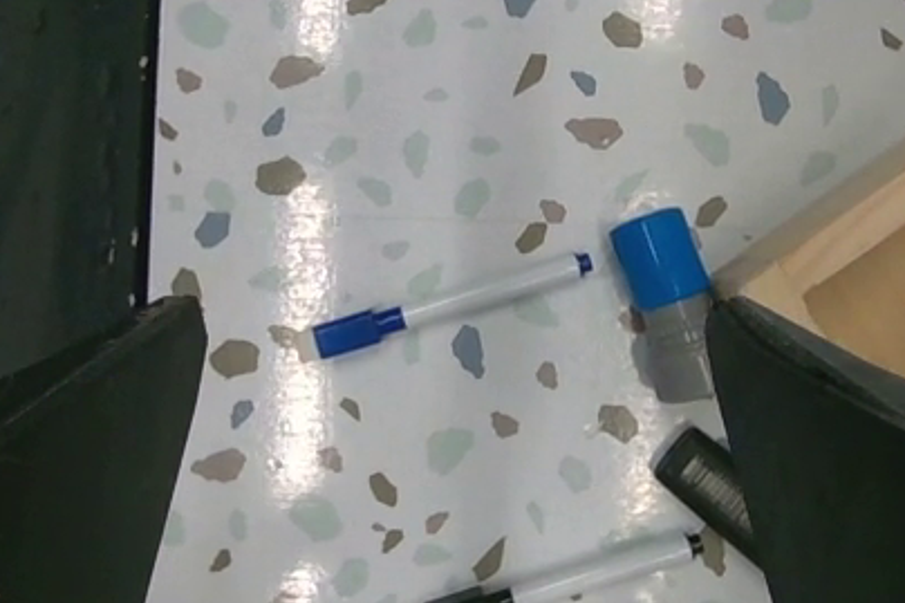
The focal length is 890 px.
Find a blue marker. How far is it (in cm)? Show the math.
Location: (355, 332)
Edges: (316, 344), (590, 258)
Span in pixels = √((590 - 316)² + (344 - 258)²) = 287 px
Physical span ≈ 10.4 cm
Distance from the camera = focal length · physical span / span in pixels = 890 · 10.4 / 287 = 32.3 cm
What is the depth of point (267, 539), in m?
0.330
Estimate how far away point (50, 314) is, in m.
0.332
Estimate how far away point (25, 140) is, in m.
0.335
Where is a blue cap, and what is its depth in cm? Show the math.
Location: (652, 245)
Edges: (643, 215), (675, 301)
Span in pixels = √((675 - 643)² + (301 - 215)²) = 92 px
Physical span ≈ 3.1 cm
Distance from the camera = focal length · physical span / span in pixels = 890 · 3.1 / 92 = 30.0 cm
